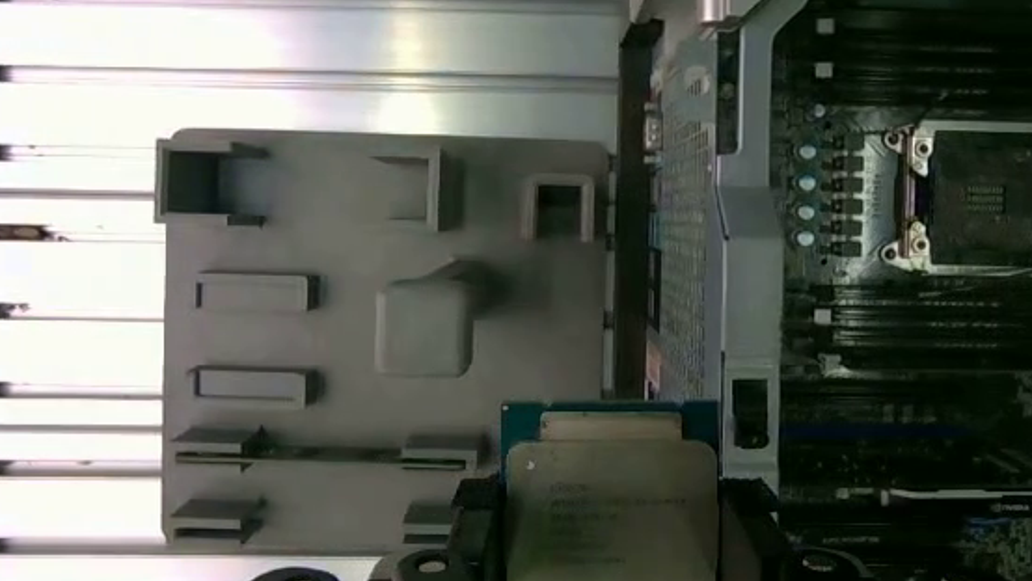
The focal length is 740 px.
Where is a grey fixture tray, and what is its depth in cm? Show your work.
Location: (326, 228)
Edge pixels: (164, 339), (603, 347)
Size in pixels = sqrt((603 - 164)**2 + (347 - 339)**2) = 439 px
Actual size ~ 21.5 cm
Depth = focal length * actual size / size in pixels = 740 * 21.5 / 439 = 36.2 cm
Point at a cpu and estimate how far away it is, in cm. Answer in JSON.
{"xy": [610, 542], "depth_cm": 14.3}
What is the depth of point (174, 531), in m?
0.338
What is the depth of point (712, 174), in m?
0.222
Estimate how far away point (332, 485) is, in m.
0.361
